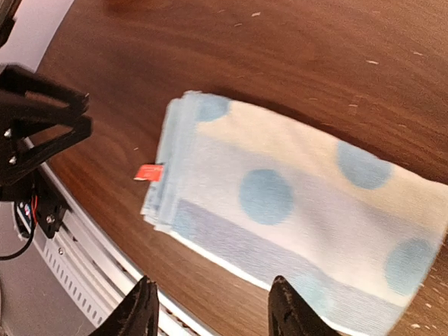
Operator: Estimate how much forward motion is left before the fingertips draw even with the small orange tag at pixel (149,172).
[A] 78 mm [B] 41 mm [C] 148 mm [D] 21 mm
Robot: [C] 148 mm
Operator: Check whether the towel at pixel (261,191) lies right of the TCP.
[A] No [B] Yes
Robot: [B] Yes
Operator: Please tell me the depth of the towel at pixel (261,191) as seen from the camera.
[A] 95 mm [B] 400 mm [C] 195 mm [D] 820 mm
Robot: [C] 195 mm
Operator: Is my end effector aligned on the small orange tag at pixel (149,172) inside 30 mm?
[A] No [B] Yes
Robot: [A] No
